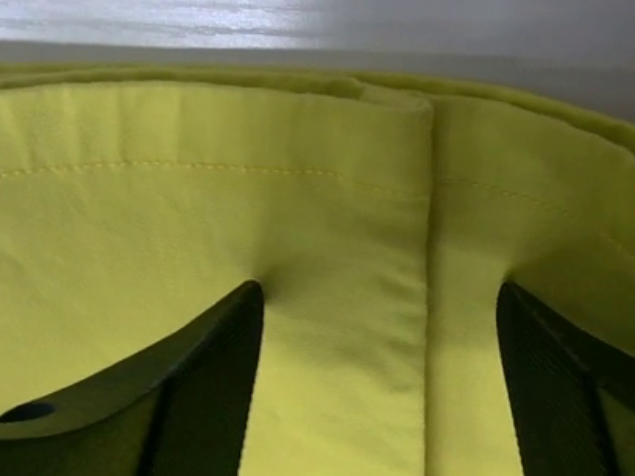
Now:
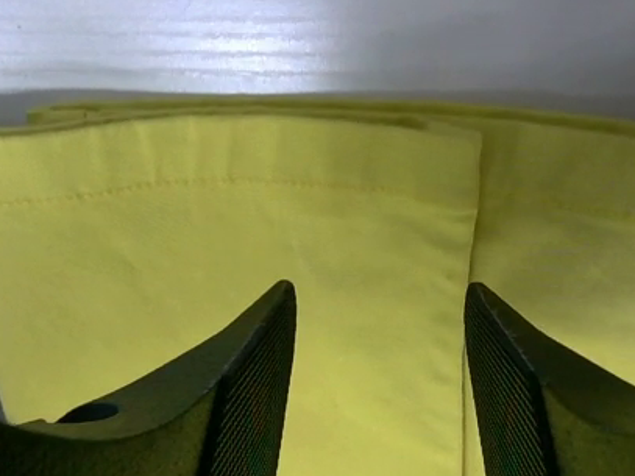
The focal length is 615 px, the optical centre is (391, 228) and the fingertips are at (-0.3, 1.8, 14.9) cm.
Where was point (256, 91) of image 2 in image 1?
[188, 50]
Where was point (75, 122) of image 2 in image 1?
out of view
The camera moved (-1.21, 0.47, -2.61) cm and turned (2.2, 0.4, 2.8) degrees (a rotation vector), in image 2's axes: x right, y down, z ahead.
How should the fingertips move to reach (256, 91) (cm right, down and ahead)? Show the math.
Match in image 1: (188, 50)
Lens distortion: small
Without the rotation = (188, 50) rotated by (-2.2, -0.4, -2.8) degrees = (177, 85)
Parallax in x = 177 - 256 = -79 px
Pixels from centre = 177 - 391 = -214 px
Depth = (focal length * move right - pixels from centre * move ahead) / parallax = (615 * (-1.21) - (-214) * (-2.61)) / (-79) = (-744.15 - 558.54) / (-79) = -1302.69 / (-79) = 16.5 cm
Right of the camera = (x - centre x) * depth / focal length = (256 - 391) * 16.5 / 615 = -3.6 cm
Down from the camera = (y - centre y) * depth / focal length = (91 - 228) * 16.5 / 615 = -3.7 cm
Offset = (right, down, depth) - fingertips = (-3.6, -3.7, 16.5) - (-0.3, 1.8, 14.9) = (-3.3, -5.5, 1.6) cm
If I closed now, would that point be between the fingertips? no
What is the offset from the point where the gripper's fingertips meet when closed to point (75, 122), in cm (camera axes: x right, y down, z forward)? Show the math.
Match in image 1: out of view, so can't triangulate
Estimated depth ≈ 15.3 cm
Right of the camera = (x - centre x) * depth / focal length = (75 - 391) * 15.3 / 615 = -7.9 cm
Down from the camera = (y - centre y) * depth / focal length = (122 - 228) * 15.3 / 615 = -2.6 cm
Offset = (right, down, depth) - fingertips = (-7.9, -2.6, 15.3) - (-0.3, 1.8, 14.9) = (-7.6, -4.4, 0.4) cm
If I closed now, would that point be between the fingertips? no
